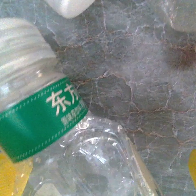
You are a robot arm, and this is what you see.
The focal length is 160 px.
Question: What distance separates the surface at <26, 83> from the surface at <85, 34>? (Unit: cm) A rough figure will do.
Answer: ~4 centimeters

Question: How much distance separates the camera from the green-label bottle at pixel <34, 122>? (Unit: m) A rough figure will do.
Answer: The camera is 0.06 meters from the green-label bottle at pixel <34, 122>.

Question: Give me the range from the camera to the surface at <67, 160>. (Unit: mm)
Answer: 109 millimeters from the camera.

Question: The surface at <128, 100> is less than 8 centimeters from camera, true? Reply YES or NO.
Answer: NO

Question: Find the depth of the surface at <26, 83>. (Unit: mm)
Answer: The depth is 63 millimeters.

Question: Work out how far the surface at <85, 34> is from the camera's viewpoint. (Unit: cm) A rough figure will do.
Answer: Roughly 9 centimeters.

